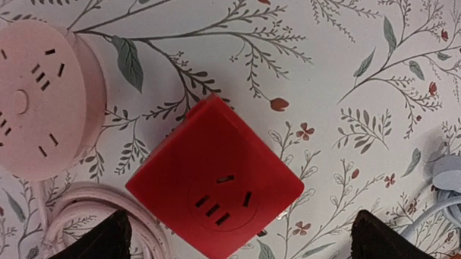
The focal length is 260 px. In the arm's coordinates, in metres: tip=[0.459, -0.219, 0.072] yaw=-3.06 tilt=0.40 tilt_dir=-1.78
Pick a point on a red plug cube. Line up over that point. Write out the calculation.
Red plug cube: pixel (213, 183)
Where the gripper would land: (238, 215)
Error right in the image ≈ -0.011 m
Error up in the image ≈ 0.016 m
Image right, in the arm's axes = (cos(yaw), sin(yaw)) = (cos(-3.06), sin(-3.06)) = (-0.997, -0.082)
Image up, in the arm's axes = (-sin(yaw), cos(yaw)) = (0.082, -0.997)
Move = error right · image right + error up · image up = -0.011 · (-0.997, -0.082) + 0.016 · (0.082, -0.997) = (0.012, -0.015) m
Goal = tip + move = (0.459, -0.219) + (0.012, -0.015) = (0.471, -0.234) m
Distance to move = √(0.012² + (-0.015)²) = 0.019 m
Already lined up (within 0.02 m)? 0.019 < 0.02, so yes
